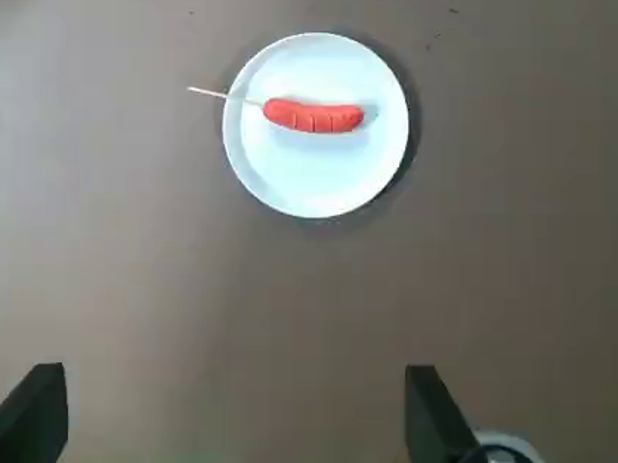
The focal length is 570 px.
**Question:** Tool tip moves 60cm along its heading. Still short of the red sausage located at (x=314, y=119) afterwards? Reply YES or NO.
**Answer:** NO

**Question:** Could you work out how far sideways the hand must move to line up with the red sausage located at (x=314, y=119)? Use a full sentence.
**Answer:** The lateral offset of the red sausage located at (x=314, y=119) from the gripper fingertips is 4.9cm right.

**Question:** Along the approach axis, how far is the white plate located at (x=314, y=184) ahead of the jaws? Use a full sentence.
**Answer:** The remaining forward travel before the fingers are even with the white plate located at (x=314, y=184) is 43.9cm.

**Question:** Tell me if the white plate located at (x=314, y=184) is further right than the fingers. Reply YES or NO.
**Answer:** YES

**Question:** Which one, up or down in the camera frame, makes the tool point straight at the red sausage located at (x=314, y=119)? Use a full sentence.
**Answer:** Per the wrist feed, pointing the jaws at the red sausage located at (x=314, y=119) needs a move up.

